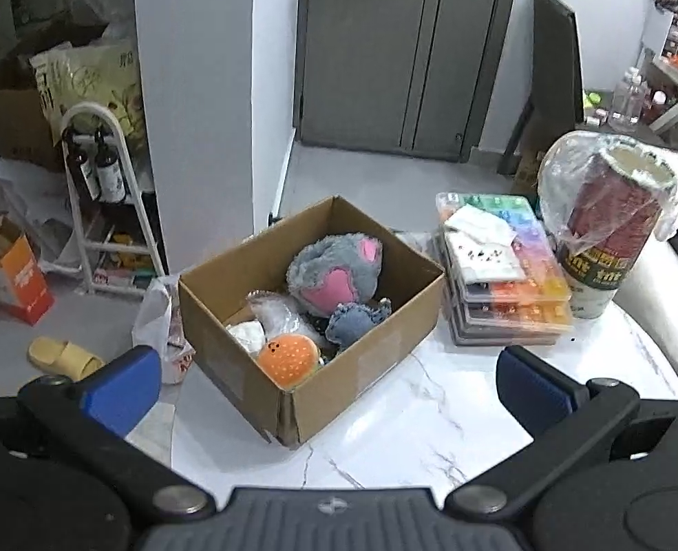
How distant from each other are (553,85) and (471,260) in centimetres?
135.3

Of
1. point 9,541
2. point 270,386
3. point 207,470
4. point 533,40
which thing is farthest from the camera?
point 533,40

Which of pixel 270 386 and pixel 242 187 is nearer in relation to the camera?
pixel 270 386

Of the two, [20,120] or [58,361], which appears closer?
[58,361]

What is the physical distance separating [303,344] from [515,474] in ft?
1.219

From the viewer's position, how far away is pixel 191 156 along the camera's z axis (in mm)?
1098

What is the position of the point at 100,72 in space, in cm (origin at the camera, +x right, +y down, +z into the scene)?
(-52.6, -43.6, 97.2)

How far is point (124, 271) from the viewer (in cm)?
138.5

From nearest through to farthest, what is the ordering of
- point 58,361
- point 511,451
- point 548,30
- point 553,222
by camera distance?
point 511,451 < point 553,222 < point 58,361 < point 548,30

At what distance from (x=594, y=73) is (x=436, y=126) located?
0.713 m

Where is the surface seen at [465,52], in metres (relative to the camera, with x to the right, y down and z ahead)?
(0.489, -0.842, 1.774)

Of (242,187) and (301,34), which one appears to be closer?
(242,187)

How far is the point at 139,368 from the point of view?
0.120m

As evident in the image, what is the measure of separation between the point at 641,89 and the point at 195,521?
1.889 m

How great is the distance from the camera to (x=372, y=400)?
0.481 meters

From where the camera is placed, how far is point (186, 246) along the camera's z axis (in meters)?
1.289

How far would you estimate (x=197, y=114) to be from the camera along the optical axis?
40.19 inches

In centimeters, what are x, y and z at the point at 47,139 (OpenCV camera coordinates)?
(-90.9, -40.6, 136.6)

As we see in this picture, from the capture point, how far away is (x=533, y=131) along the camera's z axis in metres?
1.852

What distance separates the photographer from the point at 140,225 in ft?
4.099

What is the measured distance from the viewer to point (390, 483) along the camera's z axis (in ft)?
1.379

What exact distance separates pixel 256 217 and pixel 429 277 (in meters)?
0.838

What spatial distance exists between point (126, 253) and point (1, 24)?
118.5 cm
